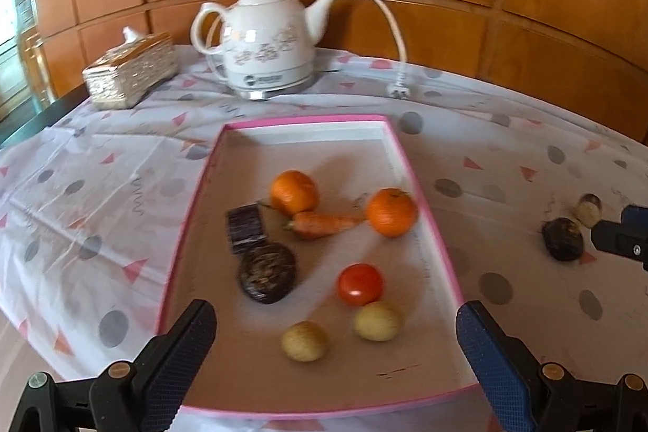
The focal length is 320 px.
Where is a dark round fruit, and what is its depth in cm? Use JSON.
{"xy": [269, 268], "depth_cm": 21.1}
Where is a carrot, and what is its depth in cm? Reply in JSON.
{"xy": [310, 225], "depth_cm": 24.9}
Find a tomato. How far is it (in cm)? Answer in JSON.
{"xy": [359, 282], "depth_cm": 20.6}
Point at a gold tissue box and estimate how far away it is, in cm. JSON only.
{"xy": [120, 78], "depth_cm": 44.1}
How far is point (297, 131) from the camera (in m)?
0.360
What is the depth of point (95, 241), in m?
0.253
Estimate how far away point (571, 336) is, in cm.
19.3
